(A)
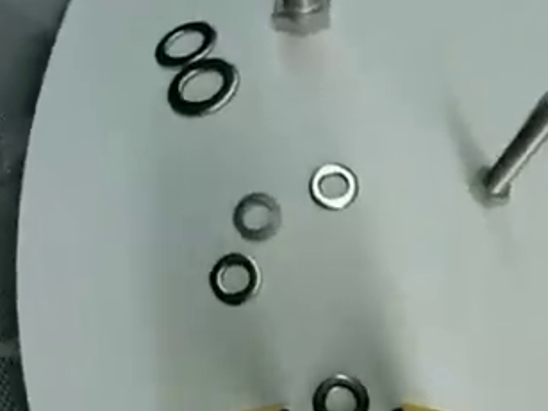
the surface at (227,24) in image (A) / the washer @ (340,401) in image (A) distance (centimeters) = 19.2
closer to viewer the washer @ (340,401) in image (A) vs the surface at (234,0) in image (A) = washer @ (340,401) in image (A)
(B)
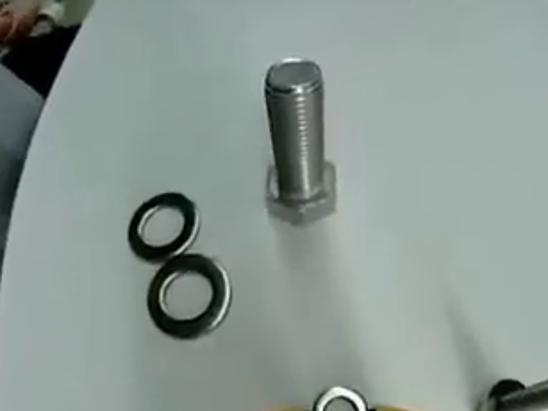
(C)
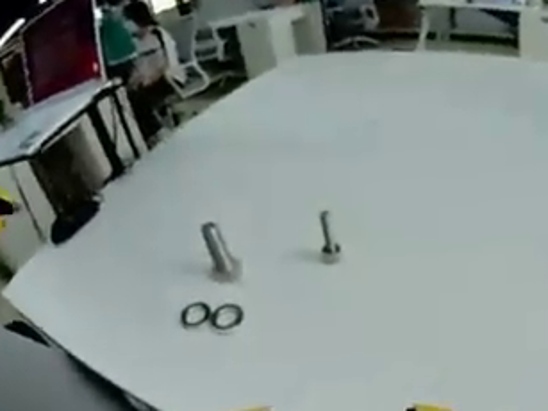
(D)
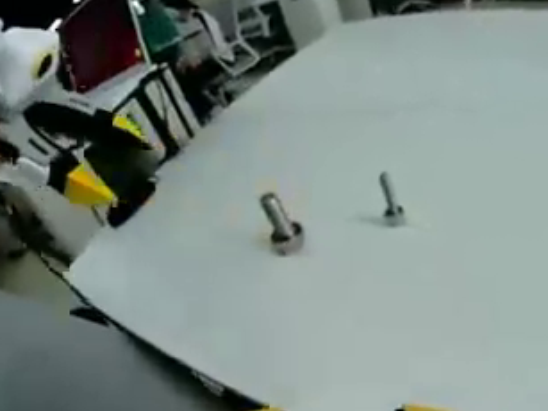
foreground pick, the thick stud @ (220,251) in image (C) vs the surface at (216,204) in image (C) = thick stud @ (220,251) in image (C)
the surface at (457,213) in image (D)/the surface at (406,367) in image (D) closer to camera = surface at (406,367) in image (D)
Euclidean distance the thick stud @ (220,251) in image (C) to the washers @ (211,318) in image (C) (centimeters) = 7.1
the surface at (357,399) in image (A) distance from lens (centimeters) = 11.4
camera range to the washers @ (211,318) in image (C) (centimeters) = 36.9
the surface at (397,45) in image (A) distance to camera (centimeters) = 17.2
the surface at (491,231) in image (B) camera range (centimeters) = 14.8
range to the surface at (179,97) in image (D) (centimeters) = 253.9
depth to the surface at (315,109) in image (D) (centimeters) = 68.8
